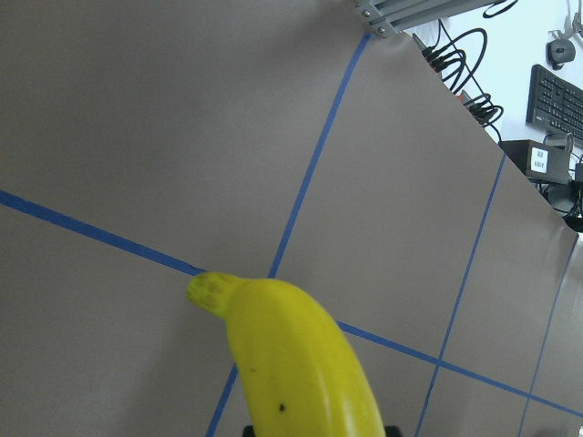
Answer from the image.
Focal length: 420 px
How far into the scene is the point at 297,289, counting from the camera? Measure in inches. 6.1 in.
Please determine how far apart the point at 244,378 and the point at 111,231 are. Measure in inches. 10.5 in.
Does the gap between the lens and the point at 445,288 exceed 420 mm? Yep.
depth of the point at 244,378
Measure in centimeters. 13.9 cm.
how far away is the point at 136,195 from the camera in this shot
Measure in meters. 0.375 m.
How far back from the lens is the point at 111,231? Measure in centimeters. 36.2 cm.
